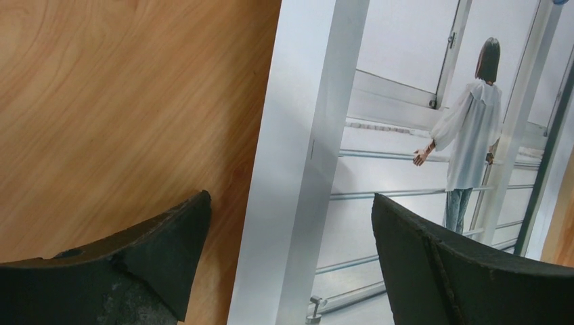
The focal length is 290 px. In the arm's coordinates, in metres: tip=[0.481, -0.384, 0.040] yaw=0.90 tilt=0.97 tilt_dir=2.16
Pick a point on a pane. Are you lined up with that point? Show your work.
Pane: pixel (407, 25)
Where the gripper would land, going straight down: (289, 199)
Offset right in the picture: about 0.062 m
Offset up in the picture: about 0.096 m
Picture right, in the arm's axes = (cos(yaw), sin(yaw)) = (cos(0.90), sin(0.90)) = (0.622, 0.783)
Picture up, in the arm's axes = (-sin(yaw), cos(yaw)) = (-0.783, 0.622)
Move = offset right * picture right + offset up * picture up = 0.062 * (0.622, 0.783) + 0.096 * (-0.783, 0.622) = (-0.037, 0.108) m
New position = tip + move = (0.481, -0.384) + (-0.037, 0.108) = (0.444, -0.276) m
Length of the move = sqrt((-0.037)^2 + 0.108^2) = 0.114 m
Lined up (within 0.02 m)? 0.114 >= 0.02, so no
